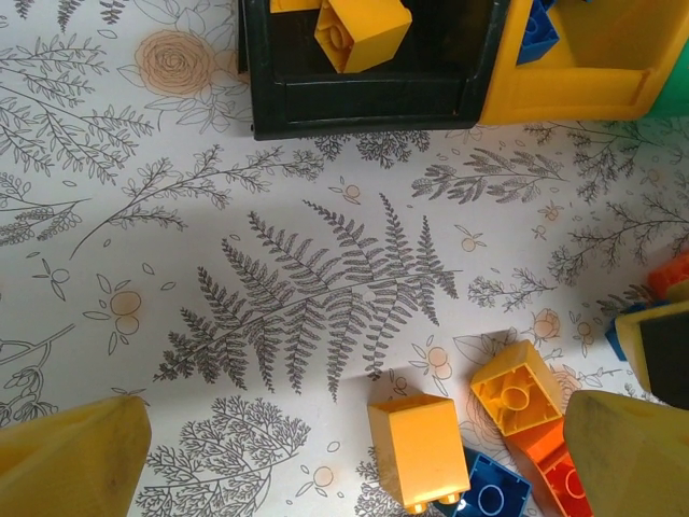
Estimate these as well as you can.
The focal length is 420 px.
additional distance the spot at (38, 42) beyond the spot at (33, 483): 144 millimetres
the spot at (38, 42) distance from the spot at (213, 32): 85 millimetres
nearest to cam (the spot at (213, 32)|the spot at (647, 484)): the spot at (647, 484)
